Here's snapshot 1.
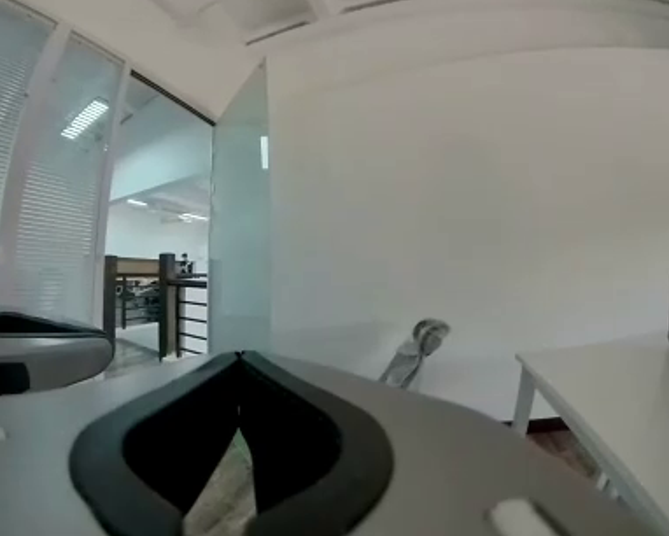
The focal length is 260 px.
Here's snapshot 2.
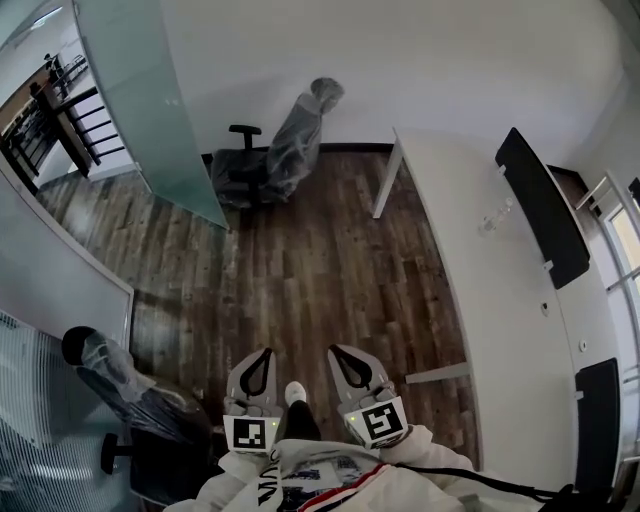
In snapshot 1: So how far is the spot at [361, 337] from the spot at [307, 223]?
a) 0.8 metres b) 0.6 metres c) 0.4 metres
a
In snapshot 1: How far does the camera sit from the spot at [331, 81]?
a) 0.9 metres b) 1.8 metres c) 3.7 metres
b
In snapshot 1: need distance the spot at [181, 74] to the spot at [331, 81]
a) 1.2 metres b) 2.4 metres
a
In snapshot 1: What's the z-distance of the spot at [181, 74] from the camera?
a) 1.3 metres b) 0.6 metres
a
